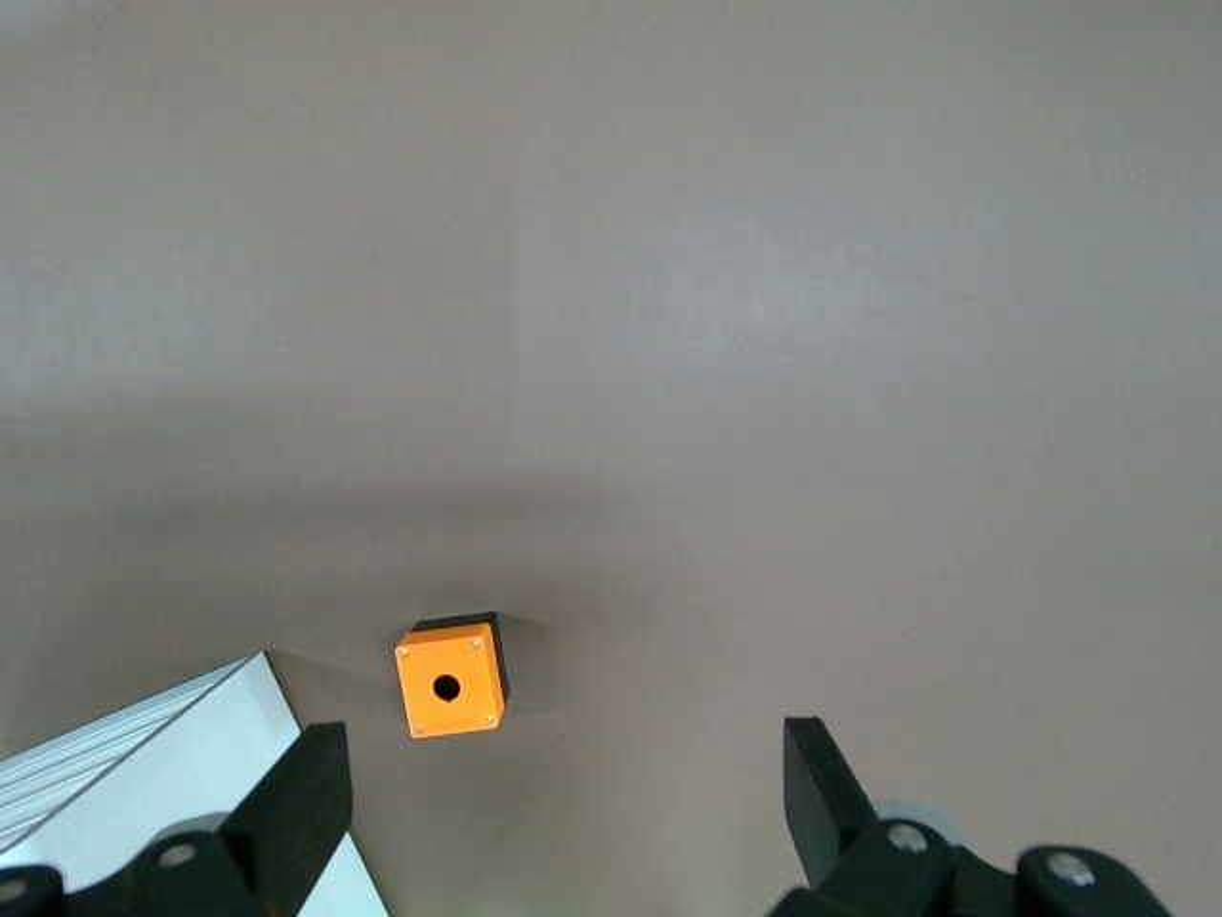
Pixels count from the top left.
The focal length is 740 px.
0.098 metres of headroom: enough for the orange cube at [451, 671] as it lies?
Yes
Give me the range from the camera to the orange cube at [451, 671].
0.585 metres
